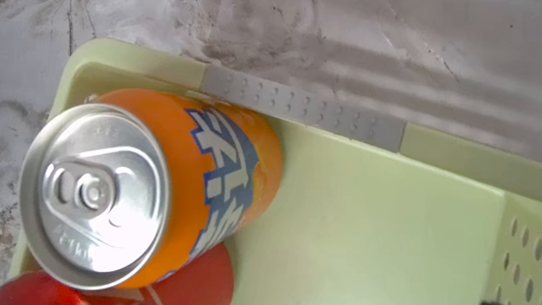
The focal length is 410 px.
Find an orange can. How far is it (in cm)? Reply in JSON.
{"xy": [152, 171], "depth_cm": 12.7}
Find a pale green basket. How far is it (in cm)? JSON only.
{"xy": [410, 224], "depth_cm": 21.5}
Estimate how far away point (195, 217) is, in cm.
13.3
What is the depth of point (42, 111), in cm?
27.7
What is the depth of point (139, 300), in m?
0.16
